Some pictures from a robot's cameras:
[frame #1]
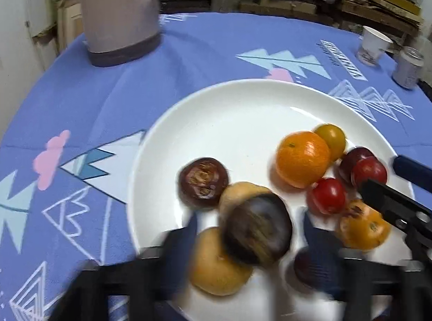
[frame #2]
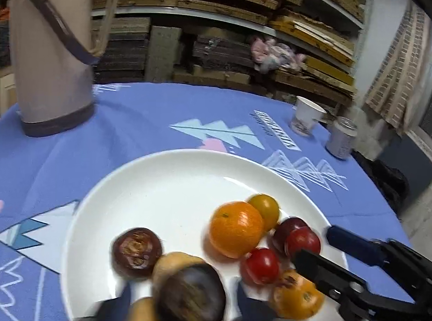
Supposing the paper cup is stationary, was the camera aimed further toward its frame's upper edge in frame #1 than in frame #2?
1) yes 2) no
2)
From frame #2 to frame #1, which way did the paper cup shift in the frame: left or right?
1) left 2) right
2)
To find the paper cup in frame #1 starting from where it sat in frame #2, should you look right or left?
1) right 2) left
1)
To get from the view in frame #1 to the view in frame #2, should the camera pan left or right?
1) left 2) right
2)
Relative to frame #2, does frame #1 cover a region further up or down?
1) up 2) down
2)
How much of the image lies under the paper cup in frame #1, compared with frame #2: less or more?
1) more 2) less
1)
